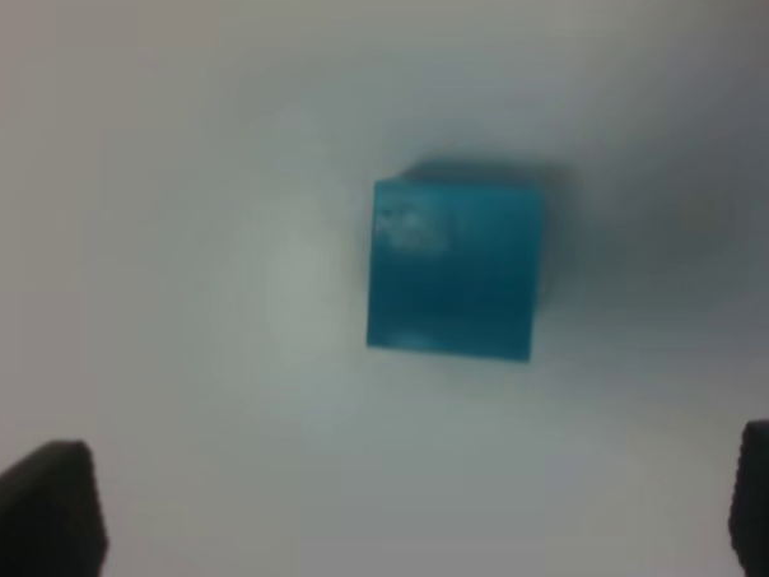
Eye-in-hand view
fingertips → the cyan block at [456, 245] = 8.0 cm
